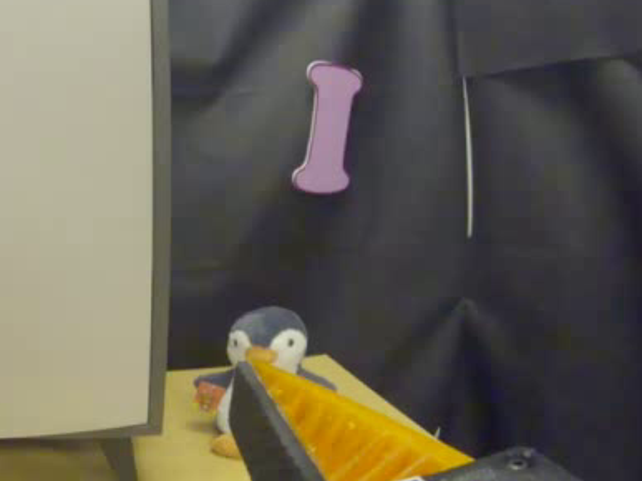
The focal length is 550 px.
Assess if the spot at (488, 465) is at a larger distance from the camera than the toy penguin at (259, 334). No.
Assess if the spot at (183, 236) is at a larger distance from the camera than the spot at (251, 347). Yes.
Assess if the spot at (345, 249) is at a larger distance from the camera than the spot at (228, 67). Yes.
What's the depth to the spot at (311, 37)? (Unit: inches) Digits only. 41.1
So how far away from us is the spot at (430, 43) in this picture? (Unit: inches) Digits only. 44.4
Find the distance between the toy penguin at (259, 334) and the spot at (311, 37). (Unit: inches) Digits only. 27.7
